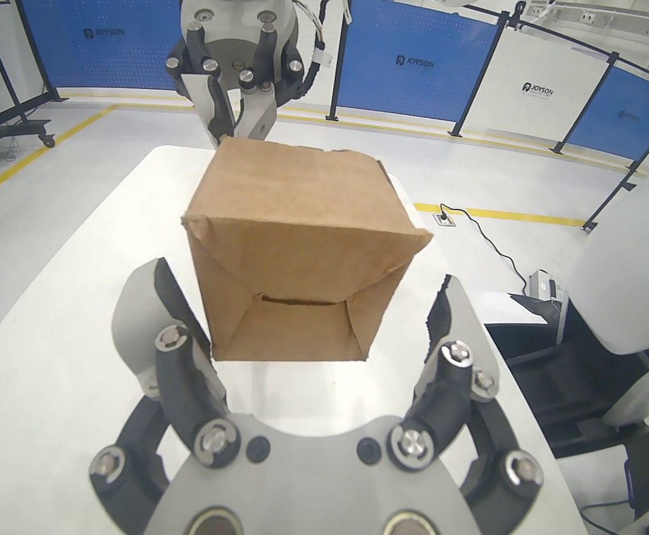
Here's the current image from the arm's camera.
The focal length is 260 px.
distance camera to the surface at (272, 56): 5.8 in
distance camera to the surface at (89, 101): 96.0 in
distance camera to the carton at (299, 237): 3.2 in
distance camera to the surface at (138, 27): 82.0 in
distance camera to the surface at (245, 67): 6.5 in
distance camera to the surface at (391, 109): 112.5 in
